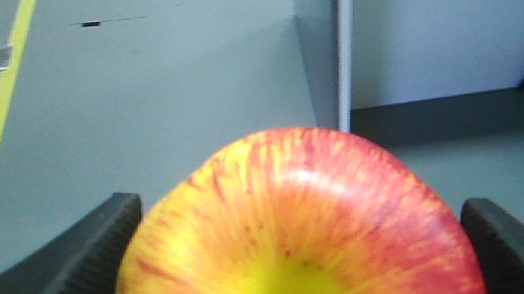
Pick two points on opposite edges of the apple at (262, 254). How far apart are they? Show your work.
Physical size ~ 6.5 cm
Opposite edges: (125, 254), (474, 254)
Size in the image = 474 - 125 = 349 px
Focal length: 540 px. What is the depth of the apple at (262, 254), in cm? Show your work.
Distance from the camera = focal length * physical size / size in the image = 540 * 6.5 / 349 = 10.1 cm
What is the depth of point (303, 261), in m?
0.10
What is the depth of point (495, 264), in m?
0.10
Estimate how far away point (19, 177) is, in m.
1.56
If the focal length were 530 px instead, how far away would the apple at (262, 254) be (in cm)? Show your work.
Distance from the camera = focal length * physical size / size in the image = 530 * 6.5 / 349 = 9.9 cm
